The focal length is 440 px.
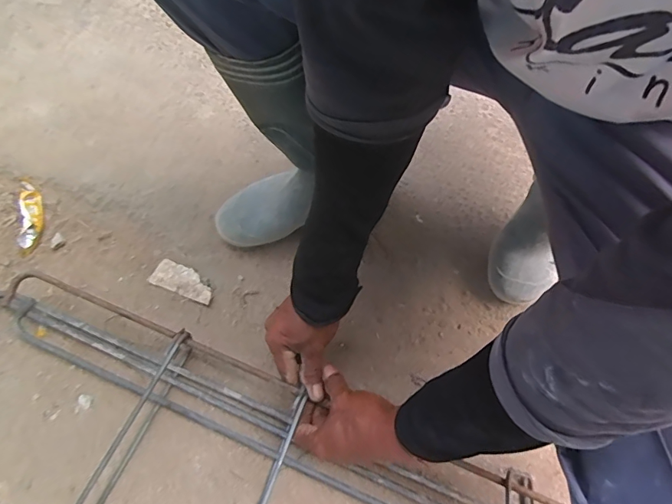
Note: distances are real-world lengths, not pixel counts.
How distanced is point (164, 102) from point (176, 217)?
0.227 m

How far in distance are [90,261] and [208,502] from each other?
0.375 meters

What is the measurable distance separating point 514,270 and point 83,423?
0.579m

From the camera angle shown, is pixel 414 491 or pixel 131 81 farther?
pixel 131 81

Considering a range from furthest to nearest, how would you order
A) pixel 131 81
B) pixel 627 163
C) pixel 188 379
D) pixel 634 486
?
pixel 131 81 > pixel 188 379 > pixel 627 163 > pixel 634 486

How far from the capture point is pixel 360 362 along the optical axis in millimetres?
578

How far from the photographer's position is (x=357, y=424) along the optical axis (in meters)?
0.410

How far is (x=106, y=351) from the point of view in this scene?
1.871 feet

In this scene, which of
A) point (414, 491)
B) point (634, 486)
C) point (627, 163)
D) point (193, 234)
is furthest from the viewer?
point (193, 234)

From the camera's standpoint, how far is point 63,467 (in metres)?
0.508

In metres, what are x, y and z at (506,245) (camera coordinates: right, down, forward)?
(0.230, -0.009, 0.579)

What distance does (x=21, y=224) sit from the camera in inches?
26.22

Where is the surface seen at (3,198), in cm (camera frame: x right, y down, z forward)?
(-51.2, -8.2, 68.9)

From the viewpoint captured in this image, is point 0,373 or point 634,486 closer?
point 634,486

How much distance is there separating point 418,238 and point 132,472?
47.6cm

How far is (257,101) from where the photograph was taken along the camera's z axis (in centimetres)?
44.6

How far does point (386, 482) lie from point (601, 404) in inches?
13.14

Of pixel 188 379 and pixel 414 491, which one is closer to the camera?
pixel 414 491

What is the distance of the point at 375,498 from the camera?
1.637ft

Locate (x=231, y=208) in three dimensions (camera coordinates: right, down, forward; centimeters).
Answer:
(-14.7, -6.1, 61.7)

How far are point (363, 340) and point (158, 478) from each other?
291 mm

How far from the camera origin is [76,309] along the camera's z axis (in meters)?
0.605

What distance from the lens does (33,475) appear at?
505mm
